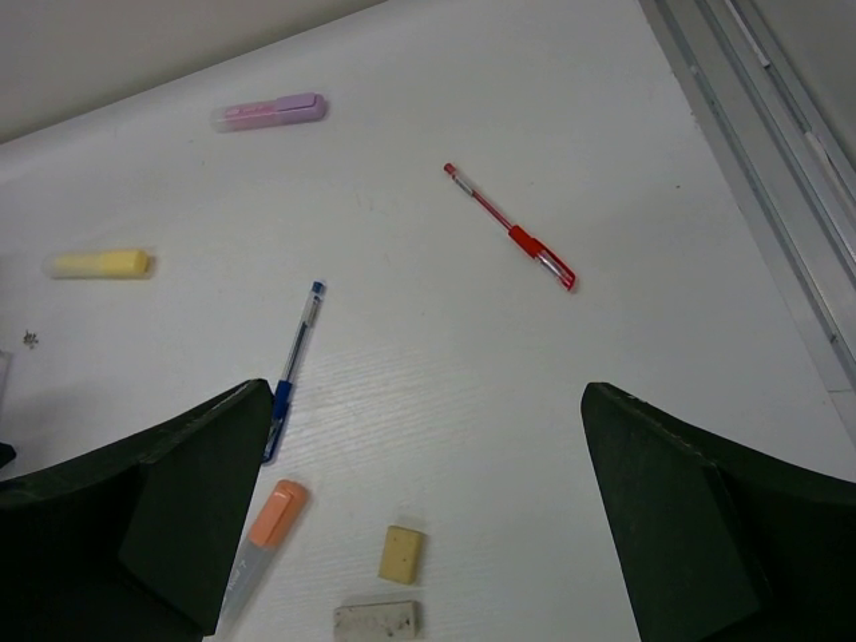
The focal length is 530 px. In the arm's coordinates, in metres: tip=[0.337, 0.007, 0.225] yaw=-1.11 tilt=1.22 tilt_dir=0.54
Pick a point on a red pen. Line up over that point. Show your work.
Red pen: at (530, 244)
Going straight down, the gripper lands at: (503, 462)
Gap right in the image ≈ 0.029 m
Gap up in the image ≈ 0.155 m
Image right, in the arm's axes = (cos(yaw), sin(yaw)) = (cos(-1.11), sin(-1.11)) = (0.445, -0.896)
Image up, in the arm's axes = (-sin(yaw), cos(yaw)) = (0.896, 0.445)
Move = gap right · image right + gap up · image up = 0.029 · (0.445, -0.896) + 0.155 · (0.896, 0.445) = (0.152, 0.043) m
New position = tip + move = (0.337, 0.007) + (0.152, 0.043) = (0.489, 0.050) m
Length of the move = √(0.152² + 0.043²) = 0.158 m
Lined up already (within 0.02 m)? 0.158 ≥ 0.02, so no
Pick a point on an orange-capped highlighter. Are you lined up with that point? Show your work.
Orange-capped highlighter: at (284, 507)
Going straight down, the gripper lands at: (503, 462)
Gap right in the image ≈ -0.151 m
Gap up in the image ≈ -0.029 m
Image right, in the arm's axes = (cos(yaw), sin(yaw)) = (cos(-1.11), sin(-1.11)) = (0.445, -0.896)
Image up, in the arm's axes = (-sin(yaw), cos(yaw)) = (0.896, 0.445)
Move = gap right · image right + gap up · image up = -0.151 · (0.445, -0.896) + (-0.029) · (0.896, 0.445) = (-0.093, 0.122) m
New position = tip + move = (0.337, 0.007) + (-0.093, 0.122) = (0.244, 0.129) m
Length of the move = √((-0.093)² + 0.122²) = 0.153 m
Lined up (within 0.02 m)? 0.153 ≥ 0.02, so no
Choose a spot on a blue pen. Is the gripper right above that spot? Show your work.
Blue pen: at (316, 294)
Going straight down, the gripper lands at: (503, 462)
Gap right in the image ≈ -0.144 m
Gap up in the image ≈ 0.135 m
Image right, in the arm's axes = (cos(yaw), sin(yaw)) = (cos(-1.11), sin(-1.11)) = (0.445, -0.896)
Image up, in the arm's axes = (-sin(yaw), cos(yaw)) = (0.896, 0.445)
Move = gap right · image right + gap up · image up = -0.144 · (0.445, -0.896) + 0.135 · (0.896, 0.445) = (0.057, 0.189) m
New position = tip + move = (0.337, 0.007) + (0.057, 0.189) = (0.394, 0.196) m
Length of the move = √(0.057² + 0.189²) = 0.197 m
Lined up (within 0.02 m)? 0.197 ≥ 0.02, so no
